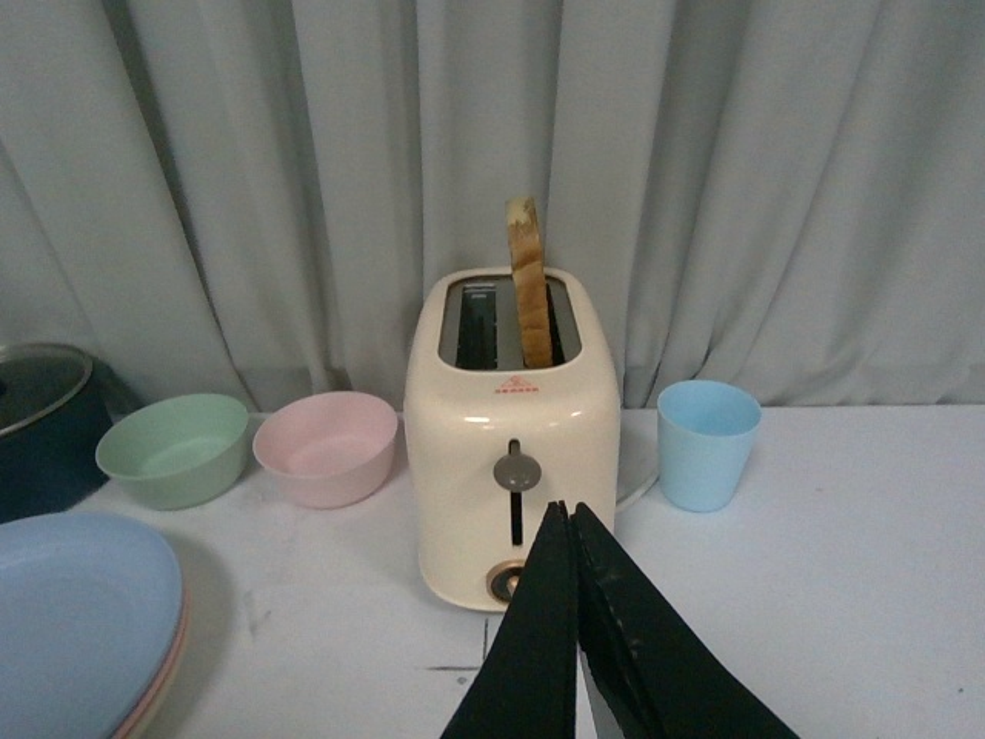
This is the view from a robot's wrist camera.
Suppose a sheet of paper hides the photo's left half. Would most of the blue cup be hidden?
=> no
If you packed items into a bag while scanning the picture left to right, would the toaster go in after the blue cup?
=> no
